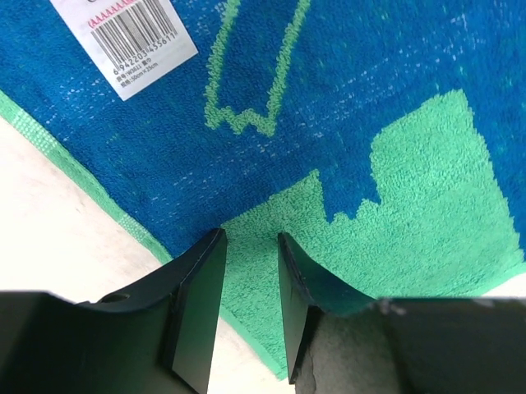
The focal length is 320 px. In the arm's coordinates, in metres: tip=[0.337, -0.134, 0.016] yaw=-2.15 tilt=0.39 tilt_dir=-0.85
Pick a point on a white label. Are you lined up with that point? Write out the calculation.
White label: pixel (136, 40)
Where the gripper would land: (249, 231)
Gap right in the image ≈ -0.037 m
Gap up in the image ≈ 0.082 m
Image right, in the arm's axes = (cos(yaw), sin(yaw)) = (cos(-2.15), sin(-2.15)) = (-0.547, -0.837)
Image up, in the arm's axes = (-sin(yaw), cos(yaw)) = (0.837, -0.547)
Move = gap right × image right + gap up × image up = -0.037 × (-0.547, -0.837) + 0.082 × (0.837, -0.547) = (0.089, -0.014) m
New position = tip + move = (0.337, -0.134) + (0.089, -0.014) = (0.426, -0.148) m
Distance to move = √(0.089² + (-0.014)²) = 0.090 m
Lined up (within 0.02 m)? 0.090 ≥ 0.02, so no
